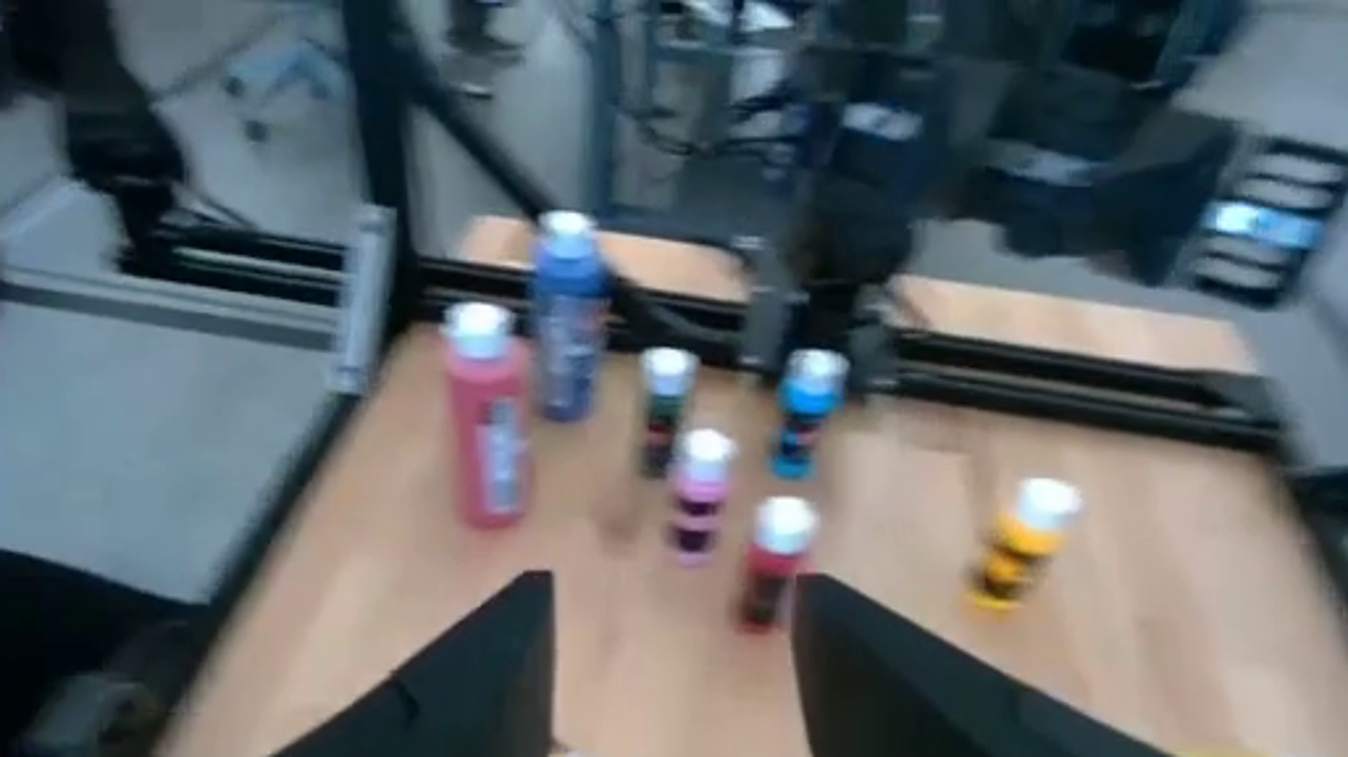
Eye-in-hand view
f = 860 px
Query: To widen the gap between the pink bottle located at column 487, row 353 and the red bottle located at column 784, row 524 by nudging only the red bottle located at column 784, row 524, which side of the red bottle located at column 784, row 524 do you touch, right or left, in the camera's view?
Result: Left.
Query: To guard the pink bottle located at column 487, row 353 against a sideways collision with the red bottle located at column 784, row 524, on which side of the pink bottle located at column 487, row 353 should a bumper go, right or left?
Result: Right.
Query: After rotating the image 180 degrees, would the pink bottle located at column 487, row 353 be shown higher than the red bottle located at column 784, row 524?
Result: No.
